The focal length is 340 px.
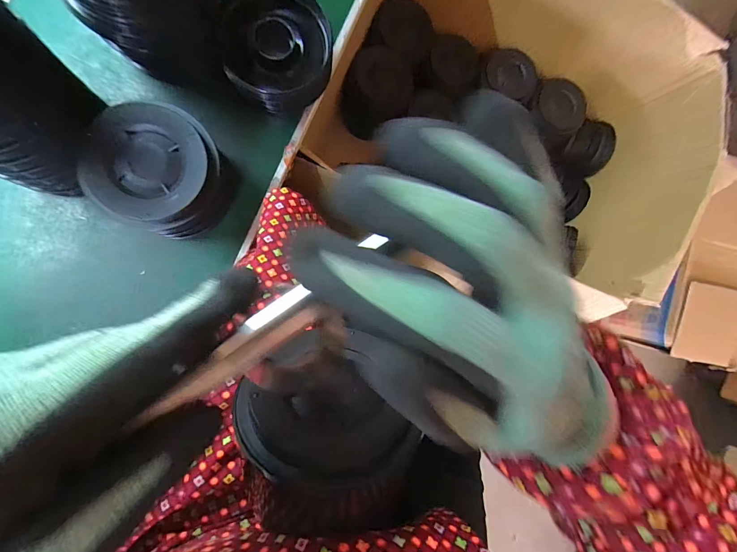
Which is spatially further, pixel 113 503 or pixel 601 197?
pixel 601 197

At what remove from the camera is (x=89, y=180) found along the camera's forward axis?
311 millimetres

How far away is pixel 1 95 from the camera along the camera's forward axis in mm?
244

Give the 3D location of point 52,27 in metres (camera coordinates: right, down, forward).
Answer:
(-0.357, -0.281, 0.380)

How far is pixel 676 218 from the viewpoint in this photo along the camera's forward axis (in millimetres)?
602

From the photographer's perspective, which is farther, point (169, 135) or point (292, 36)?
point (292, 36)

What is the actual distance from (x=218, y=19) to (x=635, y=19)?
74.1cm

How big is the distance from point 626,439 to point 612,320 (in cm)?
122.9

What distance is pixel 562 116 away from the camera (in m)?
0.736

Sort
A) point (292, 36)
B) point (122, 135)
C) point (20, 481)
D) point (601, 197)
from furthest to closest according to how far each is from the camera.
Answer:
point (601, 197)
point (292, 36)
point (122, 135)
point (20, 481)

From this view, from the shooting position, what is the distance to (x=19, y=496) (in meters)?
0.088

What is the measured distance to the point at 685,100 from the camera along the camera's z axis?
616 millimetres

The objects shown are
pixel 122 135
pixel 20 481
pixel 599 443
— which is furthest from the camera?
pixel 122 135

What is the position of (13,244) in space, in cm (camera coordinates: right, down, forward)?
(-39.6, -3.5, 37.5)

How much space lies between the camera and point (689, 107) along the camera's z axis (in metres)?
0.609

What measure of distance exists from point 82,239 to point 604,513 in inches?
20.53

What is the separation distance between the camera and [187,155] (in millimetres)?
326

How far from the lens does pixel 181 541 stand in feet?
0.921

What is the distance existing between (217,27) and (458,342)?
16.78 inches

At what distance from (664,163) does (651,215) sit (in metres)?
0.100

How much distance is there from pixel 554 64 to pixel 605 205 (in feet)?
1.125

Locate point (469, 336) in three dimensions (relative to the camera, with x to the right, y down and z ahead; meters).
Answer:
(0.030, 0.018, 0.101)

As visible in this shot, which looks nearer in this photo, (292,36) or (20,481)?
(20,481)
